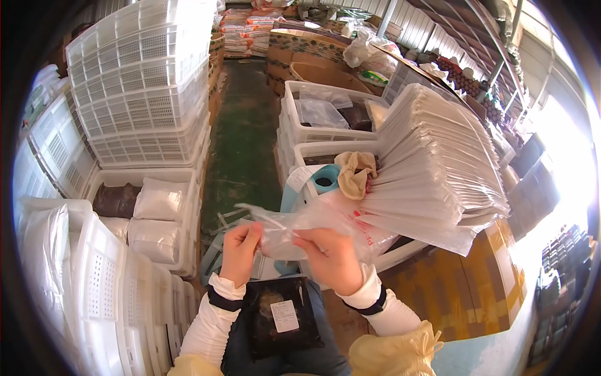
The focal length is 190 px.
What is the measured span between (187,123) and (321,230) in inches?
24.79

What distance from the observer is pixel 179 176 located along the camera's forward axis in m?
0.643

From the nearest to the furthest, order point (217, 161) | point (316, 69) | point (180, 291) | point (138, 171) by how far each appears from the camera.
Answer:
point (180, 291)
point (138, 171)
point (217, 161)
point (316, 69)

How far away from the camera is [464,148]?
344mm

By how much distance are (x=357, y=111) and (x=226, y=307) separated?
854 mm

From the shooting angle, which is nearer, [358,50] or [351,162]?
[351,162]

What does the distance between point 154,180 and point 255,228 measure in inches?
25.80

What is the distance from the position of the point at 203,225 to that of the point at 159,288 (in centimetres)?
64.5

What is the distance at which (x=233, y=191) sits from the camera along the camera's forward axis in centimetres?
104.5

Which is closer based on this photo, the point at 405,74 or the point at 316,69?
the point at 405,74

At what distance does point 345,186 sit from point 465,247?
0.338m

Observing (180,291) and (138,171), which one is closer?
(180,291)

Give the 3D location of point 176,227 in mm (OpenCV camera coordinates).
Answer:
(-478, 129, 578)

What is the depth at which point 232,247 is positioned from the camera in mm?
262

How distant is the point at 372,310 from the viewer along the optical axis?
245mm

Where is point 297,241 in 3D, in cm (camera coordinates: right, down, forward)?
(-1.4, 7.0, 26.9)

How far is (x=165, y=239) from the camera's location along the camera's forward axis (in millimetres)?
518

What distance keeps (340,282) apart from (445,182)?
22.5cm

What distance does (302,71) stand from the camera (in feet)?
4.194

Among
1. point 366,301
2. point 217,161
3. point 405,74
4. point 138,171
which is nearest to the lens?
point 366,301

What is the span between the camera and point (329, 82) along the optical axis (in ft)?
4.355

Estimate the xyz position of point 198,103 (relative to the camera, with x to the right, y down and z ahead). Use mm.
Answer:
(-465, -374, 660)

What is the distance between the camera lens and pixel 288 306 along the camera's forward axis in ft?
1.188
